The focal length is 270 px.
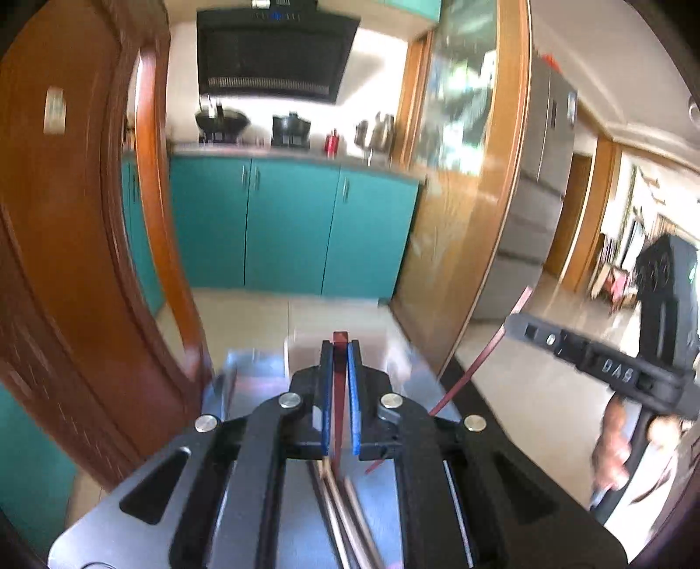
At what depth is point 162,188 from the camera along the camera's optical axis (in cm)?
25.5

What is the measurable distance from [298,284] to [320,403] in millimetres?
1405

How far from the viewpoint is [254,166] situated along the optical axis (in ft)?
3.733

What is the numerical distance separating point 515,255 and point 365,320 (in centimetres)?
103.4

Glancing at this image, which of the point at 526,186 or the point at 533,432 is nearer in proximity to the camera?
the point at 533,432

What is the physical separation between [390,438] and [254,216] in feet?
4.307

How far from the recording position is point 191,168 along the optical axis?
107.7 cm

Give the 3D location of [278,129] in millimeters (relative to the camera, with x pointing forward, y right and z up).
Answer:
(1275, -334, 834)

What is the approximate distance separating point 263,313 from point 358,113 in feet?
4.555

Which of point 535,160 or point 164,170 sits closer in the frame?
point 164,170

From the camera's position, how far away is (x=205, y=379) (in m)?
0.359

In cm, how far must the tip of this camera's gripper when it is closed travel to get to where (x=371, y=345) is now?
23.9

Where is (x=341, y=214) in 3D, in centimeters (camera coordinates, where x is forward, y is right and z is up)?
(132.1, 1.1, 34.0)

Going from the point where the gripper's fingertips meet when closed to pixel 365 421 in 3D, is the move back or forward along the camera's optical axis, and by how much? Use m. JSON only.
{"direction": "back", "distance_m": 0.054}

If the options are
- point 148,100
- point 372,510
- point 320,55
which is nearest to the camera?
point 148,100

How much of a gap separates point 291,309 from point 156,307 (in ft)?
2.368

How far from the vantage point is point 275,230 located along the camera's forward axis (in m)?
1.305

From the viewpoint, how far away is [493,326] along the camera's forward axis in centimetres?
159.9

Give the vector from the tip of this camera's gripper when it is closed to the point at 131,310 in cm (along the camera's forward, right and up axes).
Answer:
(5.5, -18.4, 1.0)

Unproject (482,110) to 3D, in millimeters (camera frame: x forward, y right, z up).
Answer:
(821, 590, 704)

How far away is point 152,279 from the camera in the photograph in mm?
1038

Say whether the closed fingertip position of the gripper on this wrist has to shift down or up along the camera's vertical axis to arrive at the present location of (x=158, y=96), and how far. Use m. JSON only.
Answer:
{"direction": "up", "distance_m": 0.252}

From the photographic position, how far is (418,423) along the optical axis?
71 millimetres

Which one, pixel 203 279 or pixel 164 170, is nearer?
pixel 164 170

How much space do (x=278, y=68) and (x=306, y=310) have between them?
1444 mm

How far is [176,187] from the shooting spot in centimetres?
109.8

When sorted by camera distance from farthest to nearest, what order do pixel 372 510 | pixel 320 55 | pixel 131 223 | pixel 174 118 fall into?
pixel 174 118 > pixel 320 55 > pixel 131 223 > pixel 372 510
